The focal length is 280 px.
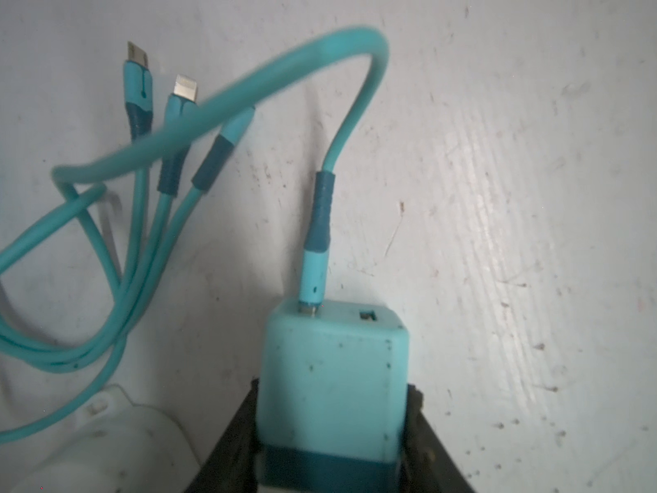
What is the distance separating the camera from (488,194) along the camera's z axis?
91mm

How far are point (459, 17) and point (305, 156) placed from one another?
65 mm

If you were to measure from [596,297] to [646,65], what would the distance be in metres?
0.07

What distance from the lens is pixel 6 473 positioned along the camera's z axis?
0.12m

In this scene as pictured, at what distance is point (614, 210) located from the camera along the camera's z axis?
0.09 m

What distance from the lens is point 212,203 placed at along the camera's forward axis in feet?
0.33

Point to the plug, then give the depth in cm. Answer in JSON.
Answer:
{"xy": [333, 367], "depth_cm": 7.4}

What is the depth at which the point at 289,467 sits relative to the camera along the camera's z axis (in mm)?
74

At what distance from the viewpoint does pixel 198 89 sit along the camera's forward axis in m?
0.10

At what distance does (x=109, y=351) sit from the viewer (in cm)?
11.0

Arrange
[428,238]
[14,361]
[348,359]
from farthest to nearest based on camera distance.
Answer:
1. [14,361]
2. [428,238]
3. [348,359]

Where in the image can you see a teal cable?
[319, 222]

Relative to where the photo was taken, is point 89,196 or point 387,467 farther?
point 89,196

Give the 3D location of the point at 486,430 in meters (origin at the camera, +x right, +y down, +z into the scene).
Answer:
(0.054, 0.059, 0.096)

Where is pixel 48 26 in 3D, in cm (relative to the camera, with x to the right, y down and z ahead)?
(-10.9, -8.0, 10.4)

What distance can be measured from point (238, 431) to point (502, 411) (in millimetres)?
86

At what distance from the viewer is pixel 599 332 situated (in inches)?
3.57

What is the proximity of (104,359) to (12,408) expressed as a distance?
1.94 inches

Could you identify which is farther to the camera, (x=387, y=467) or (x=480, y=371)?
(x=480, y=371)
